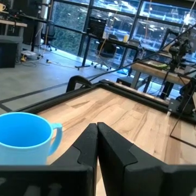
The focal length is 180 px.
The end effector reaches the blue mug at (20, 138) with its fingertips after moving 10.7 cm to the left, 10.2 cm down and 15.2 cm forward.
